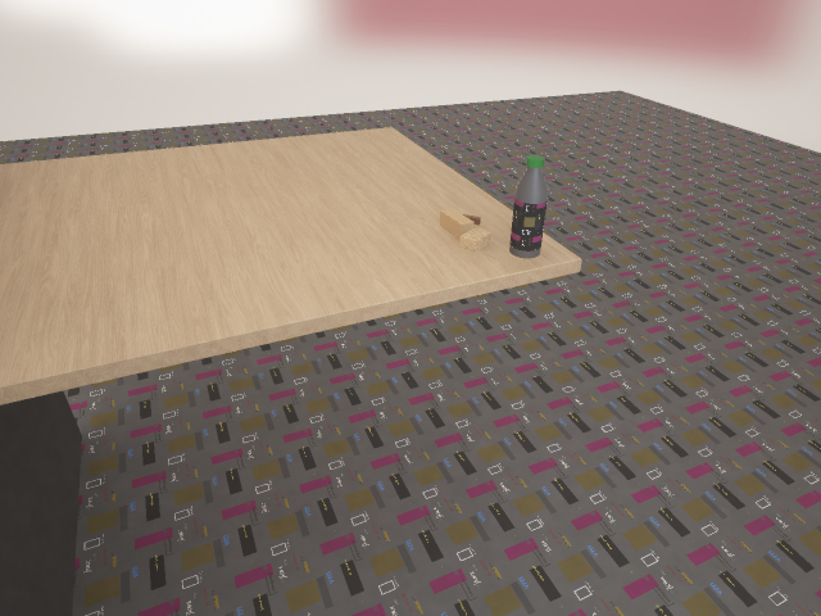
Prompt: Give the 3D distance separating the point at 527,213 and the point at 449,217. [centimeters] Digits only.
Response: 18.2

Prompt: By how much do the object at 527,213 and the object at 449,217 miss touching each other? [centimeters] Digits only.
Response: 8.3

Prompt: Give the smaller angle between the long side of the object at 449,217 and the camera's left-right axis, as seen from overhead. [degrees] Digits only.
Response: 60

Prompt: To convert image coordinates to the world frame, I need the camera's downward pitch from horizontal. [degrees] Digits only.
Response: 32

